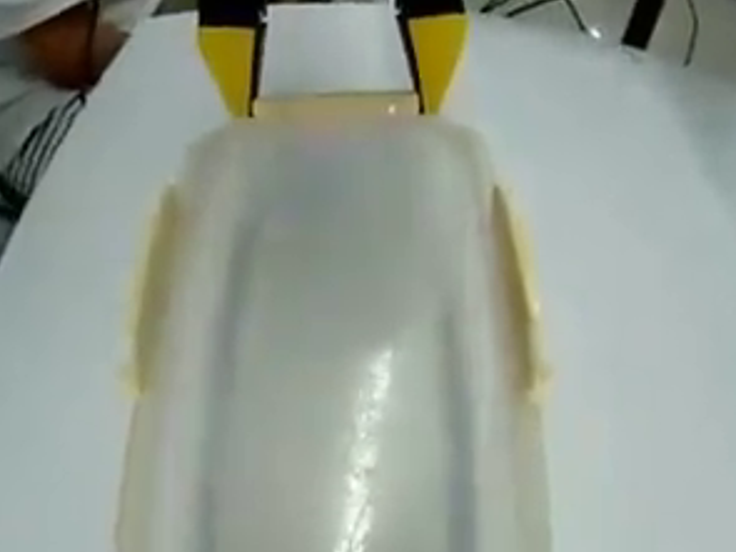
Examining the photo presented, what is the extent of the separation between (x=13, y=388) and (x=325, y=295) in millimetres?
165

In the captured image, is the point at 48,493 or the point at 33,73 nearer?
the point at 48,493

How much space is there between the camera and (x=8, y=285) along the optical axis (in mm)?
254

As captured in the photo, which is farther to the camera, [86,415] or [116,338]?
[116,338]

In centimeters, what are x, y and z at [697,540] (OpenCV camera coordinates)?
(15.5, 10.8, 18.6)

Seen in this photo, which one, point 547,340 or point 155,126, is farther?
point 155,126

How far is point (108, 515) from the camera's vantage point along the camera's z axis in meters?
0.184

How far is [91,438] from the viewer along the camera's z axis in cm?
20.3

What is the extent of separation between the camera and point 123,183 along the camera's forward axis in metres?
0.299

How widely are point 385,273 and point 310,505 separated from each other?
93 millimetres

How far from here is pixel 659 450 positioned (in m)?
0.211

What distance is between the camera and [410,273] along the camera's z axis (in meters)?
0.209

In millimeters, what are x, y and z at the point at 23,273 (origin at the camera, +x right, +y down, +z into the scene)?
(-195, -12, 259)

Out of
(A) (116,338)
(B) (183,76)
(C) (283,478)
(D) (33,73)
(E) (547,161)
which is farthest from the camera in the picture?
(D) (33,73)

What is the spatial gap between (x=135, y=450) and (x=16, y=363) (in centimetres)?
9.4

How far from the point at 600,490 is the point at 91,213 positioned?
0.306 metres

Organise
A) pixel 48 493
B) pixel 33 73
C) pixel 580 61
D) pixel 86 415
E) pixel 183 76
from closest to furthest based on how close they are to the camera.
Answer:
pixel 48 493, pixel 86 415, pixel 183 76, pixel 580 61, pixel 33 73

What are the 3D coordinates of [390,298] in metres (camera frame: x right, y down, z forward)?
(0.009, 0.009, 0.204)

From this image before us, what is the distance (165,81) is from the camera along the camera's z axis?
368 mm

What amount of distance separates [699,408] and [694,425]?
0.011 m

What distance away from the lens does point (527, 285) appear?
0.249m

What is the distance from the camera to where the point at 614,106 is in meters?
0.372

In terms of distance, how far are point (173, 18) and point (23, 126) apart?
0.278 meters
